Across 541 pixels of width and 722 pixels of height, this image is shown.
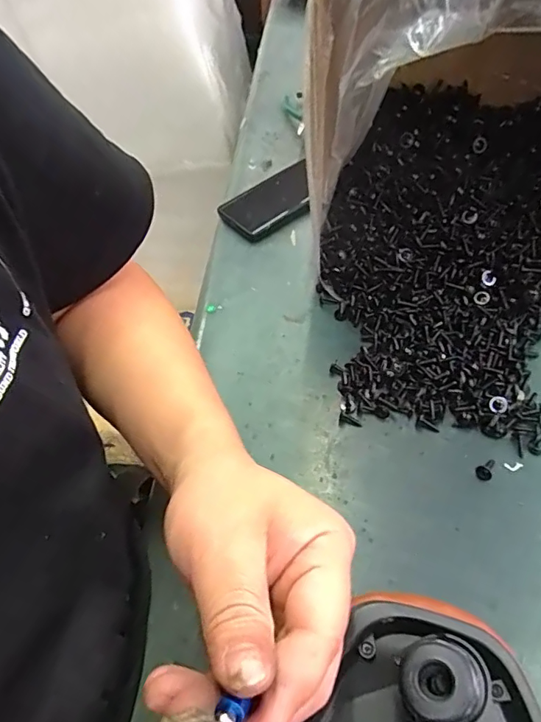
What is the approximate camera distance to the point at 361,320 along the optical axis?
490 millimetres

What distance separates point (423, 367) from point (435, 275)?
0.345 feet

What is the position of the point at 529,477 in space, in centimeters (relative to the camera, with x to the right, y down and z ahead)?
(20.8, 9.4, 36.8)

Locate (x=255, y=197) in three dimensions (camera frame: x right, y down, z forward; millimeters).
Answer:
(-15, -205, 650)

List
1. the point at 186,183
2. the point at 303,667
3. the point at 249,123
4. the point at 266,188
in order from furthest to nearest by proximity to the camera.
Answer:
the point at 186,183 → the point at 249,123 → the point at 266,188 → the point at 303,667

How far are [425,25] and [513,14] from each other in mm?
78

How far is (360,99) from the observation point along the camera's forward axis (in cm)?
40.1

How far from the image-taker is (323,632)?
163 millimetres

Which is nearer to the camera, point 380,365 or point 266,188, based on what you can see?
point 380,365

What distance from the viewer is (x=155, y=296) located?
0.363 meters

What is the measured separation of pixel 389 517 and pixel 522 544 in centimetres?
9.8

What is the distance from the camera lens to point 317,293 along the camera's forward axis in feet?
1.728

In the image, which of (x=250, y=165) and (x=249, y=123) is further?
(x=249, y=123)

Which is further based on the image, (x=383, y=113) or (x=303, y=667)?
(x=383, y=113)

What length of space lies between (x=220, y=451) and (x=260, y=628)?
0.097 m

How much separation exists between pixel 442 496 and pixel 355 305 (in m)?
0.213

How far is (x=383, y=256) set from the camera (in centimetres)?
49.5

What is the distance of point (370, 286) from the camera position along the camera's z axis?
494 millimetres

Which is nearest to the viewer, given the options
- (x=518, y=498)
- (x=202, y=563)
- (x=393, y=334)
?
(x=202, y=563)

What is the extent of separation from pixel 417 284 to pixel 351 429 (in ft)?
0.554

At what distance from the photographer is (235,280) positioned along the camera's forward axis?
55.8 centimetres

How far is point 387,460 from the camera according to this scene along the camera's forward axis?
1.303 ft

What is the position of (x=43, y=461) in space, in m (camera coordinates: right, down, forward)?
(-0.108, 0.049, 0.235)
